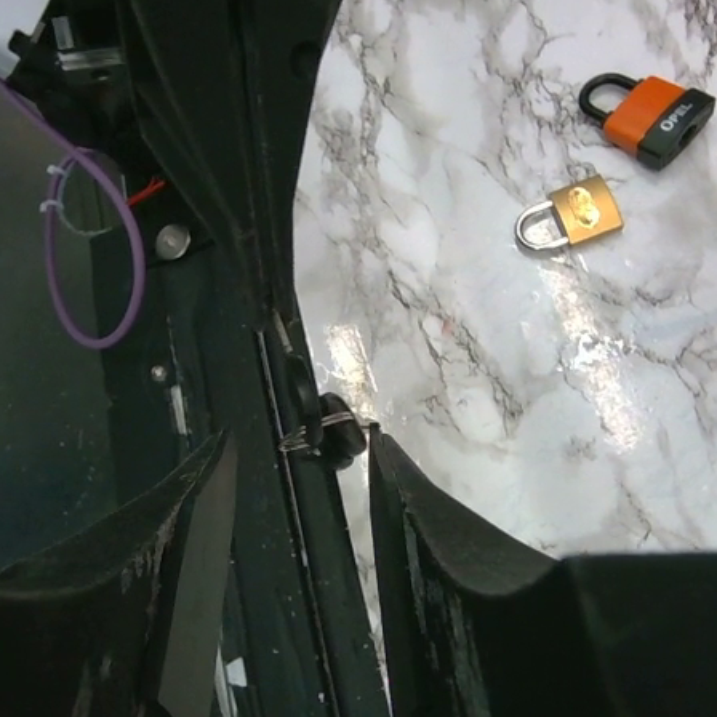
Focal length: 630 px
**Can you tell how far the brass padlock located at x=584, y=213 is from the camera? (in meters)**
0.367 meters

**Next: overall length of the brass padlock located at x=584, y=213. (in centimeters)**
5.8 centimeters

